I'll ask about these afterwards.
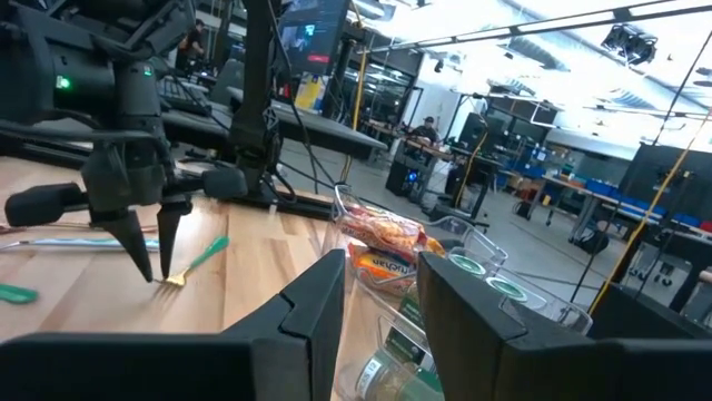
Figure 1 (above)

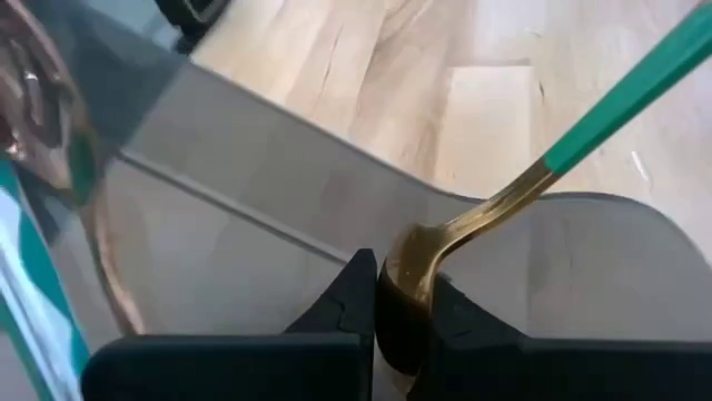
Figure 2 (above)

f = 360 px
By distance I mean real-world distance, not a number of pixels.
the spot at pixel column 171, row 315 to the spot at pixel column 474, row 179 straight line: 5.2 inches
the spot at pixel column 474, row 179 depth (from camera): 5.8 inches
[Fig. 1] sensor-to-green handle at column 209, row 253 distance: 17.2 inches
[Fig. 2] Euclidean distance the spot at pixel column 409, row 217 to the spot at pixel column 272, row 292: 2.4 inches
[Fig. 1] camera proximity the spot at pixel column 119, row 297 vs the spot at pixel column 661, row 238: the spot at pixel column 119, row 297
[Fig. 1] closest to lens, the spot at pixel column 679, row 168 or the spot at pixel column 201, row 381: the spot at pixel column 201, row 381
